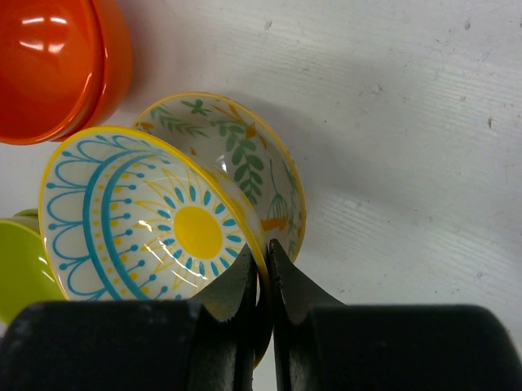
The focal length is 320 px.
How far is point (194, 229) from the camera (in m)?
0.172
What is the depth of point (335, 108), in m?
0.188
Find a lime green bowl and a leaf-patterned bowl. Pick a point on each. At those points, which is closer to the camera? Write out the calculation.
Lime green bowl: pixel (28, 283), depth ≈ 26.9 cm
Leaf-patterned bowl: pixel (207, 125), depth ≈ 18.2 cm
Compare the depths: 18.2 < 26.9
Closer to the camera: leaf-patterned bowl
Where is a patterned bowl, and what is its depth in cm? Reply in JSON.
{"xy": [140, 223], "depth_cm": 17.5}
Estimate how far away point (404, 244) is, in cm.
19.7
